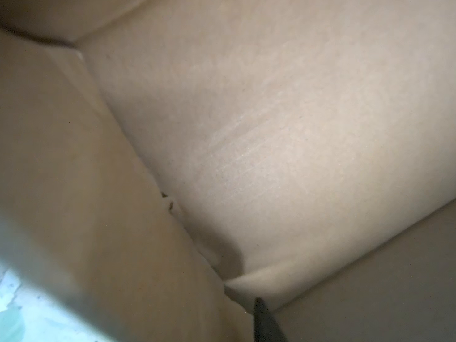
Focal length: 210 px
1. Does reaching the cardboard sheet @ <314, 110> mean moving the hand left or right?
Right
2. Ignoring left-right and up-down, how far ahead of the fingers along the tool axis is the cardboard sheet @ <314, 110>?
15 mm
